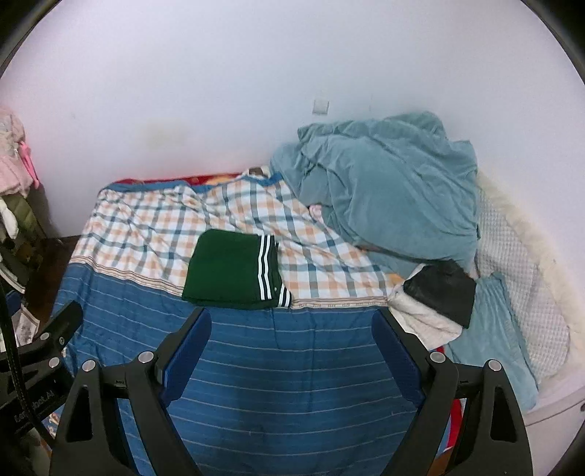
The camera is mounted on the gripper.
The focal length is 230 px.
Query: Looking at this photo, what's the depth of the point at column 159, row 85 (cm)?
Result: ~69.0 cm
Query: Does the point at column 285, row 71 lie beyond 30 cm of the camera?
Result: Yes
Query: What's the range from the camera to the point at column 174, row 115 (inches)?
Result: ~32.8 in
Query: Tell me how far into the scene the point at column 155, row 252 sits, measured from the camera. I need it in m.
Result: ~0.743 m
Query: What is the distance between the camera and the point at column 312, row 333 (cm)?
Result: ~63.3 cm
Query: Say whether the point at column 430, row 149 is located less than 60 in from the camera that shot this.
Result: Yes
